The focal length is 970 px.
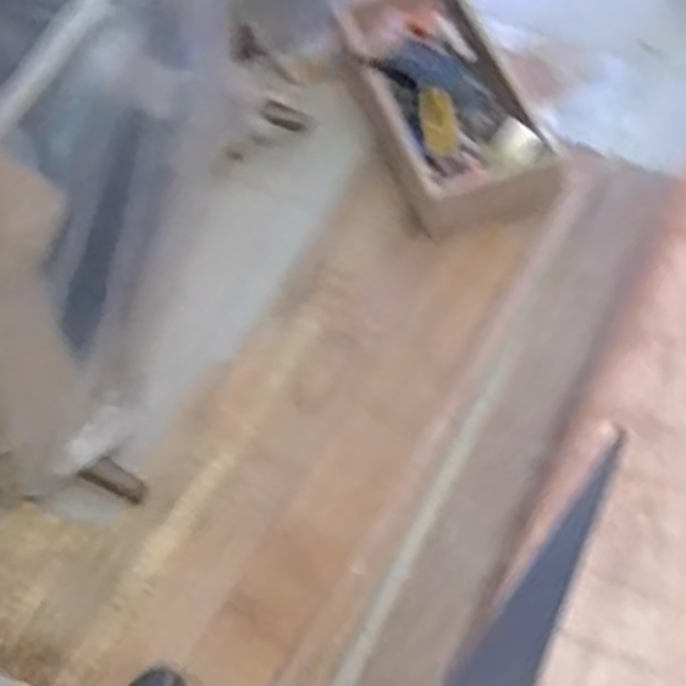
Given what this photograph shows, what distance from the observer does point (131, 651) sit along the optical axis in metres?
1.44

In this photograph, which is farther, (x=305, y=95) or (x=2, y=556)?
(x=305, y=95)

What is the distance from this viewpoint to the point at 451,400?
5.437 ft

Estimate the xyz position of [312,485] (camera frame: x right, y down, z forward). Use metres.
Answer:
(-0.051, 0.235, 1.577)

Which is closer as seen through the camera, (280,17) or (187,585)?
(187,585)

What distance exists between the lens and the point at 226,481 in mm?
1571

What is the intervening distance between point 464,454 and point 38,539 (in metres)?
0.72

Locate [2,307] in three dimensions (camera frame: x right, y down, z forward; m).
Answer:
(-0.411, -0.042, 1.156)

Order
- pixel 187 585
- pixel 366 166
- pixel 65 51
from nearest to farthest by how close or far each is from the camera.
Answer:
pixel 65 51
pixel 187 585
pixel 366 166

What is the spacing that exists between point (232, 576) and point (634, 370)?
675 millimetres

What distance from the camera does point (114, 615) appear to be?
1.46 m

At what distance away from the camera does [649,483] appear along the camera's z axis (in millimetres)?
1248

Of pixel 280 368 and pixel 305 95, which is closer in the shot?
pixel 280 368

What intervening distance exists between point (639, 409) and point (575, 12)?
135.7 centimetres

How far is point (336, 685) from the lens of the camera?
1.46m

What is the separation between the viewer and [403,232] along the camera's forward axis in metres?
1.79

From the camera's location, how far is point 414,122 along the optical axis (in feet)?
6.18

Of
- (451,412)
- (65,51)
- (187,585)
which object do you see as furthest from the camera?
(451,412)

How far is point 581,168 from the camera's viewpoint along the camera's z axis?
174.6cm

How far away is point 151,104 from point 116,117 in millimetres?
67

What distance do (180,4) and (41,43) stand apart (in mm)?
212

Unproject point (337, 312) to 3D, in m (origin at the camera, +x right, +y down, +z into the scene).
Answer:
(-0.011, -0.052, 1.770)

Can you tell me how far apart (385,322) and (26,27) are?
2.845 ft
